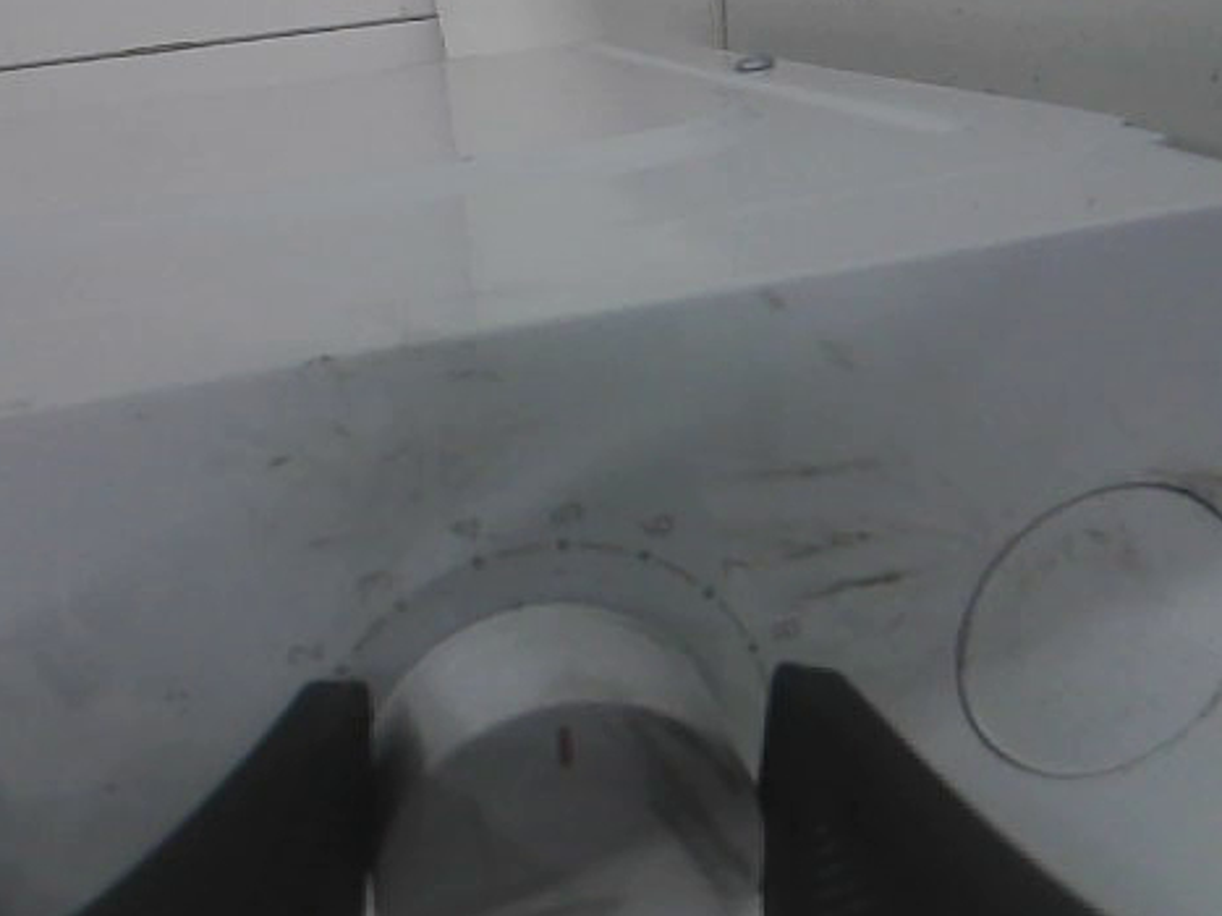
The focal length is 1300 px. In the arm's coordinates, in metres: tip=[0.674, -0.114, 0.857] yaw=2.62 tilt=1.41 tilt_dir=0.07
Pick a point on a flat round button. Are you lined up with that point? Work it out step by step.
Flat round button: pixel (1102, 632)
Spot straight below the gripper: (561, 775)
Error right in the image ≈ -0.009 m, after correcting for the viewing angle (in raw pixels, the point is right of the landing spot)
Error up in the image ≈ -0.012 m, after correcting for the viewing angle (in raw pixels, the point is above the landing spot)
Image right, in the arm's axes = (cos(yaw), sin(yaw)) = (cos(2.62), sin(2.62)) = (-0.867, 0.498)
Image up, in the arm's axes = (-sin(yaw), cos(yaw)) = (-0.498, -0.867)
Move = error right * image right + error up * image up = -0.009 * (-0.867, 0.498) + (-0.012) * (-0.498, -0.867) = (0.014, 0.006) m
New position = tip + move = (0.674, -0.114) + (0.014, 0.006) = (0.688, -0.108) m
Distance to move = sqrt(0.014^2 + 0.006^2) = 0.015 m
Lined up (within 0.02 m)? 0.015 < 0.02, so yes
